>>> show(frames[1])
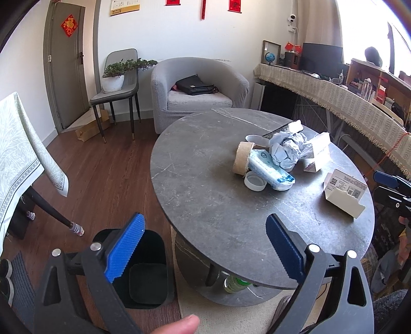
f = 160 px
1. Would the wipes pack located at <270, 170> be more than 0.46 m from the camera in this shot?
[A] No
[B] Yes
A
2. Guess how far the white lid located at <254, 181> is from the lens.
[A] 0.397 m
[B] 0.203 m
B
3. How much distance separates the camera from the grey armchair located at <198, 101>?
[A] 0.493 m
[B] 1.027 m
B
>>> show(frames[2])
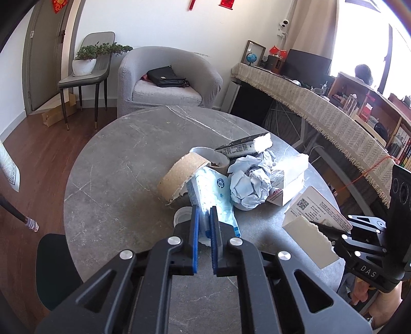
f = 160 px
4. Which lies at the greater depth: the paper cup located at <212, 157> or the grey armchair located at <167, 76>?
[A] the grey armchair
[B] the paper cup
A
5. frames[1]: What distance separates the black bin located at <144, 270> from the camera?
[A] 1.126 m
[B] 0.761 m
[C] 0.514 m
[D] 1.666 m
C
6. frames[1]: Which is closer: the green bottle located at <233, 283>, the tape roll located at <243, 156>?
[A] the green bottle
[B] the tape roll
B
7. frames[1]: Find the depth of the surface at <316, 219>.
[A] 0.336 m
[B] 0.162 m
B
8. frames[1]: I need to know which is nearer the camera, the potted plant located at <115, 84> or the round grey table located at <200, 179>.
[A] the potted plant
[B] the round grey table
B
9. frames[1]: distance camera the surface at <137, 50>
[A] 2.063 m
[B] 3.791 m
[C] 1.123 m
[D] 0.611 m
C
